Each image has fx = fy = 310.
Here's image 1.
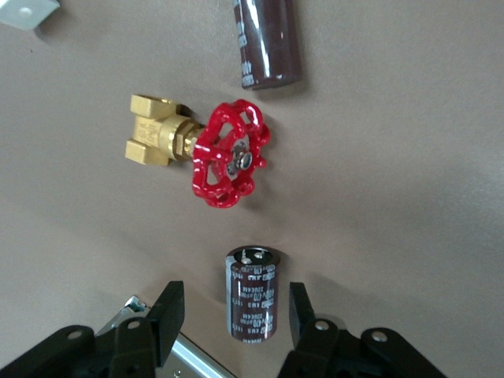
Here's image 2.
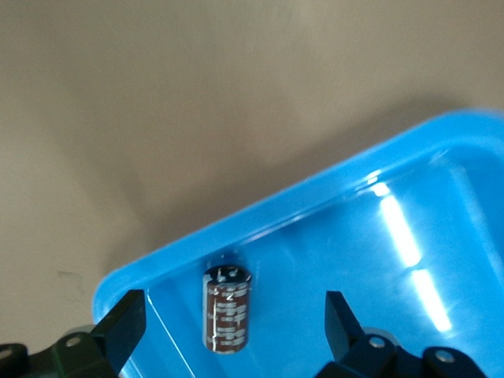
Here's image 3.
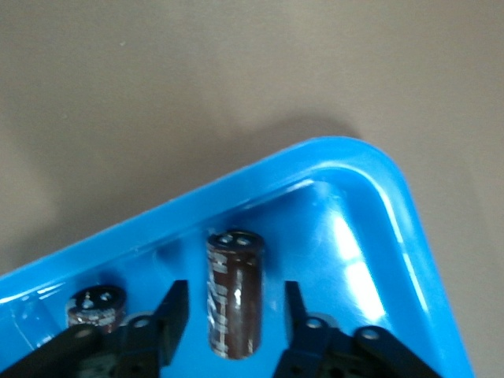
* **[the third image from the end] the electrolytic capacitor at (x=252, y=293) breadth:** 1.1 inches
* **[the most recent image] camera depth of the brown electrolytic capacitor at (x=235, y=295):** 6.0 inches
